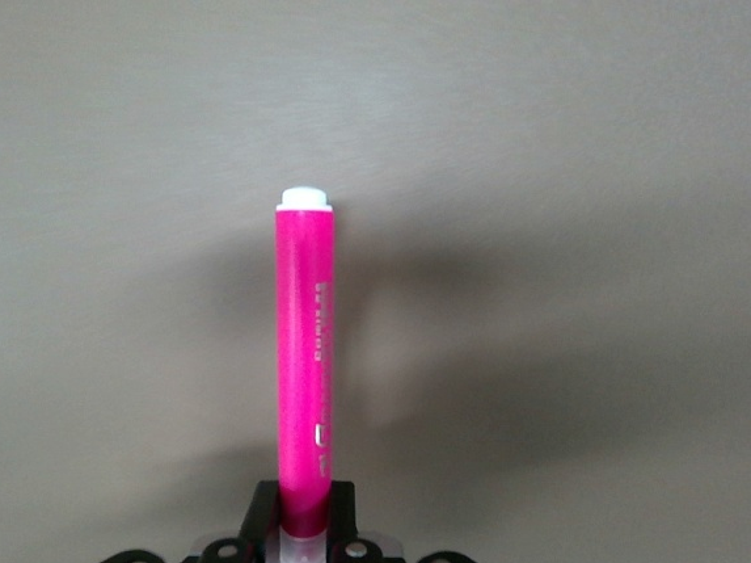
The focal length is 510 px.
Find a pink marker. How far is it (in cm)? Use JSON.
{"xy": [303, 213], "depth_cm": 12.2}
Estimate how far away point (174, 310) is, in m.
0.18
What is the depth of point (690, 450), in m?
0.18
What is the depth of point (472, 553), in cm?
19.3
